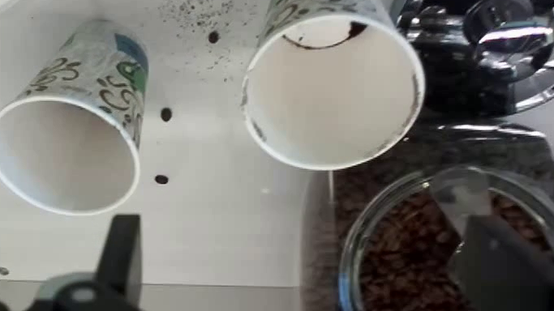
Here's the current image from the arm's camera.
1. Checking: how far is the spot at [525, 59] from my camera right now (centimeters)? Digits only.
38.5
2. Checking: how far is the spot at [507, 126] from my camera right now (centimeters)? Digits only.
39.3
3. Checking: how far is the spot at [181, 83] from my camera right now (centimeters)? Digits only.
42.1
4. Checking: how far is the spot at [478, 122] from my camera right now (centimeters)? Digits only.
41.2
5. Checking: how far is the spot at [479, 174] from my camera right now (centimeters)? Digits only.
32.3
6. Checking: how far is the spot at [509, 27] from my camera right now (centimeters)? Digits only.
37.3
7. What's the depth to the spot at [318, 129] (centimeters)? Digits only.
29.1
